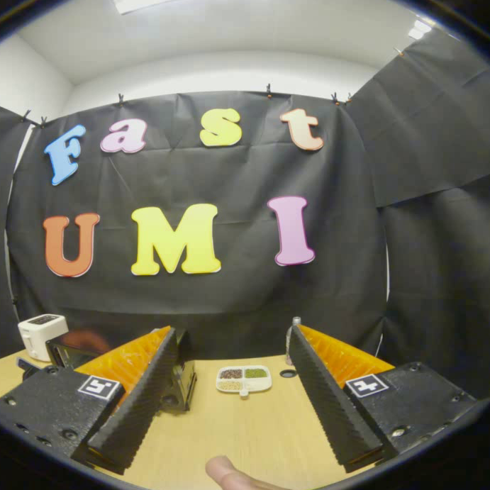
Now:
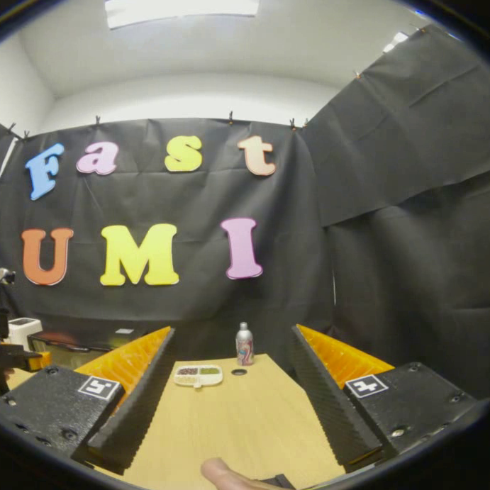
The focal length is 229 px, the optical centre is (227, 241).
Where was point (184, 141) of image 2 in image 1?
[220, 114]
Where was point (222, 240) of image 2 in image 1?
[269, 221]
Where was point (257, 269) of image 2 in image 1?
[309, 254]
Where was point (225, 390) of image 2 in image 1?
[274, 396]
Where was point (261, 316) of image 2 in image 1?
[312, 307]
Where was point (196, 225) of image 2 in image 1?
[239, 204]
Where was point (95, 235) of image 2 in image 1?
[124, 219]
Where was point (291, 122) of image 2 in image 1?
[333, 96]
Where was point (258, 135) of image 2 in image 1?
[301, 108]
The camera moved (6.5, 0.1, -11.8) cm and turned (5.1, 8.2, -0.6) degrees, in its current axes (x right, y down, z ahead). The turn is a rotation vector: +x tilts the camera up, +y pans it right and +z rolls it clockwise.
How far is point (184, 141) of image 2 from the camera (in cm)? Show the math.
Same point in image 1: (220, 114)
Lens distortion: too large to triangulate
Depth by eye ≈ 112.3 cm
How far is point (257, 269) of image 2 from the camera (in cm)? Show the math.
Same point in image 1: (309, 254)
Lens distortion: too large to triangulate
Depth by eye ≈ 105.8 cm
